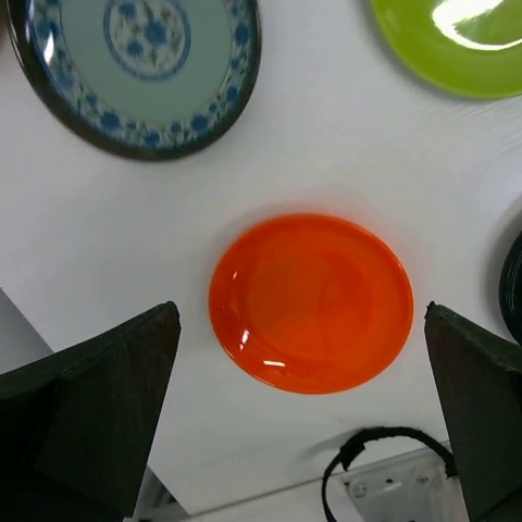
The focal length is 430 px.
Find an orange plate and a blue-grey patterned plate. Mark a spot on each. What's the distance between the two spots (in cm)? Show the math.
Orange plate: at (311, 294), depth ≈ 32.3 cm
Blue-grey patterned plate: at (149, 78), depth ≈ 26.9 cm
Offset across the image ≈ 17.4 cm
Depth offset = 32.3 - 26.9 = 5.4 cm
Total distance = sqrt(offset across the image^2 + depth offset^2) = sqrt(17.4^2 + 5.4^2) = 18.2 cm
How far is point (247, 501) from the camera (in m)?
0.42
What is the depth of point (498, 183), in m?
0.29
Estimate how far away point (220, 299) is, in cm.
31.8
